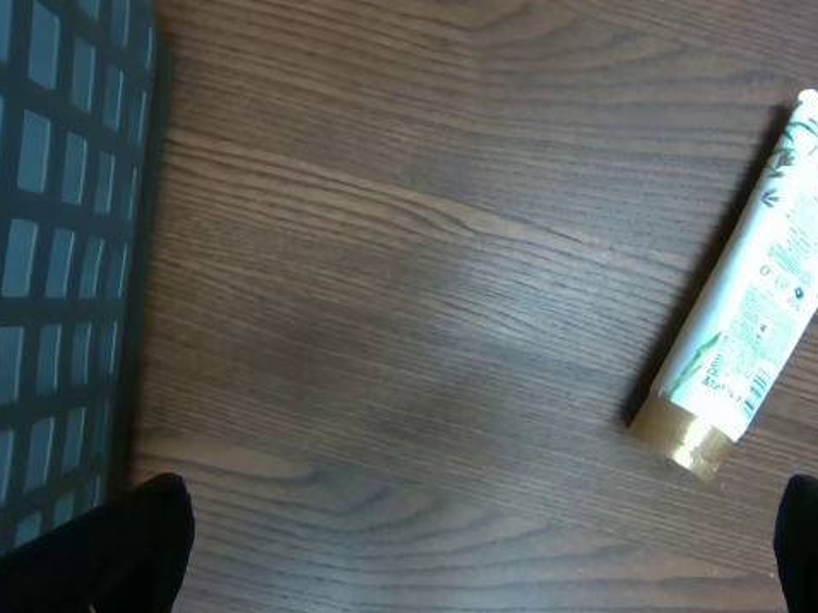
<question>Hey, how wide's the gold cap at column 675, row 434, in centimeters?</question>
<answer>2.5 cm</answer>
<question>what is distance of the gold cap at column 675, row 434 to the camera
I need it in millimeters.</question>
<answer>275 mm</answer>
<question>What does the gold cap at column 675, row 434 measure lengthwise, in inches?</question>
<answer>1.8 in</answer>
